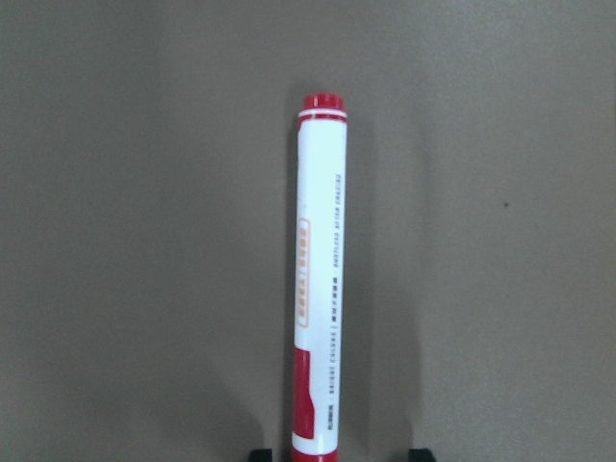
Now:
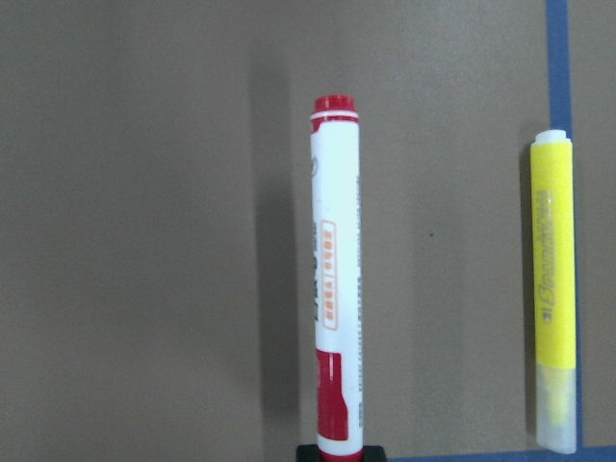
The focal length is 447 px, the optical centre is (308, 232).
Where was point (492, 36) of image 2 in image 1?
out of view
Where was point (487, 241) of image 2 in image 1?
[576, 211]
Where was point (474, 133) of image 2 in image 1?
[559, 75]
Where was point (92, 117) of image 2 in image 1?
[83, 63]
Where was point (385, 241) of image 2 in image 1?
[447, 212]
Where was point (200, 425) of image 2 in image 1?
[221, 440]
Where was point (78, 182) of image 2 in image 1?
[67, 144]
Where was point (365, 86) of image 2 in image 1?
[421, 16]
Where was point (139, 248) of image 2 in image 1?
[143, 225]
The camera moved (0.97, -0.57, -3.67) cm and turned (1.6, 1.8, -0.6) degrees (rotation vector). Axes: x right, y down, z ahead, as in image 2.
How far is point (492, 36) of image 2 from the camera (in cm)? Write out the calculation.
In image 1: out of view, so can't triangulate
Depth by eye ≈ 19.1 cm
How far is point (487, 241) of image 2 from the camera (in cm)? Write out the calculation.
In image 1: (576, 211)
Lens distortion: small
With the camera's turn undone = (576, 211) rotated by (-1.6, -1.8, 0.6) degrees = (557, 226)
Shift in x = 557 - 487 = 70 px
Pixels from centre = 557 - 308 = 249 px
Depth = (focal length × move right - pixels from centre × move ahead) / shift = (447 × 0.97 - 249 × (-3.67)) / 70 = (433.59 - (-913.83)) / 70 = 1347.42 / 70 = 19.2 cm
